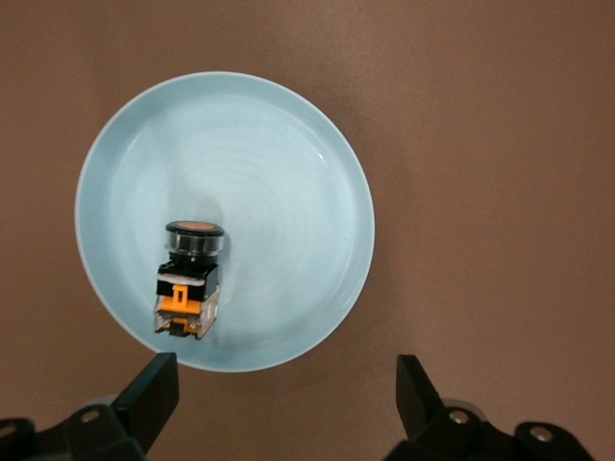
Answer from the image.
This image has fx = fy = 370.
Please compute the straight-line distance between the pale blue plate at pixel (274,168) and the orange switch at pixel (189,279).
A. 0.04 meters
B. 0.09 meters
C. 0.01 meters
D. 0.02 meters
B.
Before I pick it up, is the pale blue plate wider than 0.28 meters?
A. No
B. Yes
A.
